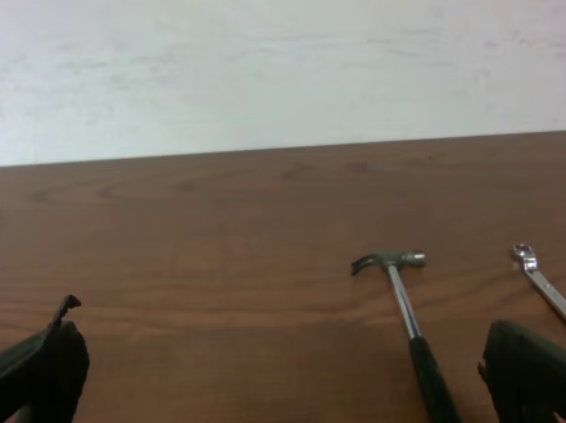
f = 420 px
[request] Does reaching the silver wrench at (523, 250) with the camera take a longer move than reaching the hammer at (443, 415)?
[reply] yes
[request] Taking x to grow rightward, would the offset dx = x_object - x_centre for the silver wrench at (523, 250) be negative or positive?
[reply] positive
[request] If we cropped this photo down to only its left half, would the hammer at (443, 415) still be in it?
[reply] no
